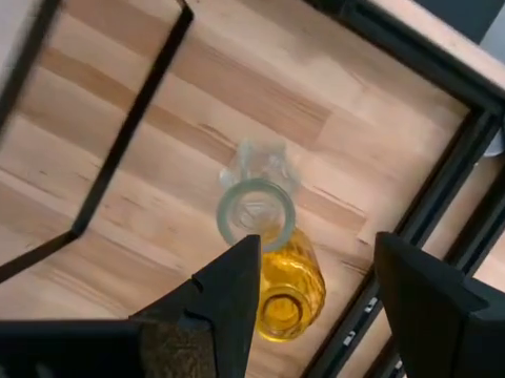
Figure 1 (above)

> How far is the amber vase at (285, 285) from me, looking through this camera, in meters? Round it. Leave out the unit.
0.21
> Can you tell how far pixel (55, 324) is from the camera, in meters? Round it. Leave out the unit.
0.04
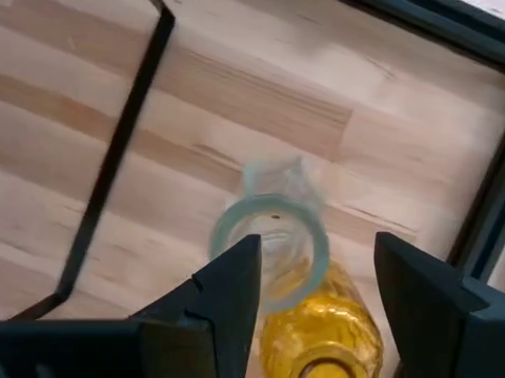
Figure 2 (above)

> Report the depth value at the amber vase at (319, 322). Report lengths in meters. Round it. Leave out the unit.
0.16
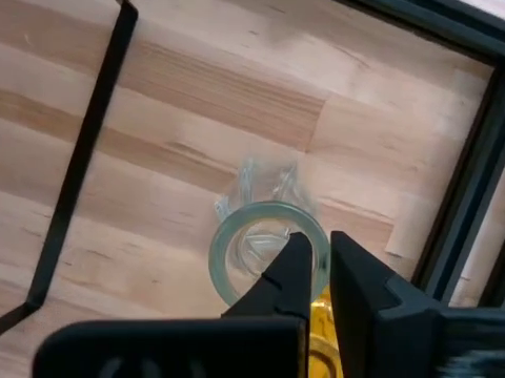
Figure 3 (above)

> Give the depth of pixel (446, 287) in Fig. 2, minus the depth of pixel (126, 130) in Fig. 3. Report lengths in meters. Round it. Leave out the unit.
-0.16
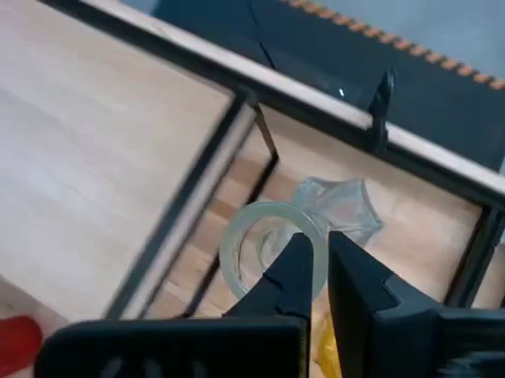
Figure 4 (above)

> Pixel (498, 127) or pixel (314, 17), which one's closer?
pixel (498, 127)
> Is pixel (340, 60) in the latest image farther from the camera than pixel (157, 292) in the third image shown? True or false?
True.
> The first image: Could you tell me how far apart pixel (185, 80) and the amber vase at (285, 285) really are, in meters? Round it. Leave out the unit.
0.18
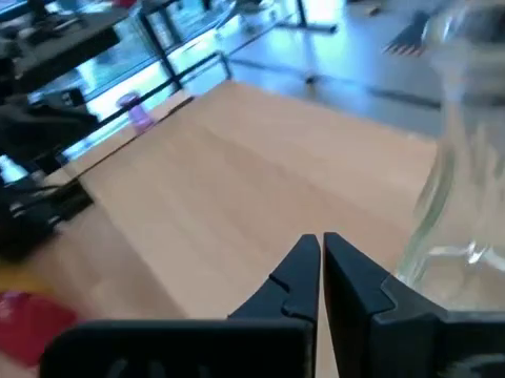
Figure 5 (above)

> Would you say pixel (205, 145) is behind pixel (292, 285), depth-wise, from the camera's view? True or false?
True.
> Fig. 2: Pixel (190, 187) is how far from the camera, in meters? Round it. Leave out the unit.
0.23
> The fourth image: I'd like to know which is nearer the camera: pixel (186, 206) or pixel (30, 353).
pixel (186, 206)
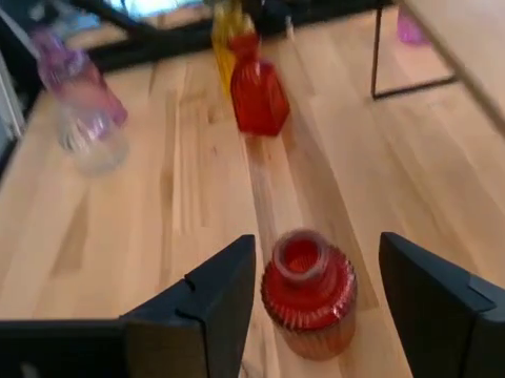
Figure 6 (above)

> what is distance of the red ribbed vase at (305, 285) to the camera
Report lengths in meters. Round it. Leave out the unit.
0.18
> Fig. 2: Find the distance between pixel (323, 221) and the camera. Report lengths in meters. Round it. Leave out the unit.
0.23
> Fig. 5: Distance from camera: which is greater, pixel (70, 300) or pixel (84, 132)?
pixel (70, 300)
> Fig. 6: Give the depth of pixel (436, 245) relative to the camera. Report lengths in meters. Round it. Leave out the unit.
0.28
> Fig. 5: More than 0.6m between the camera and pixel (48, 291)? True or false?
False.
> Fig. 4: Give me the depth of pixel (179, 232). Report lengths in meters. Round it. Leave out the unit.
0.23
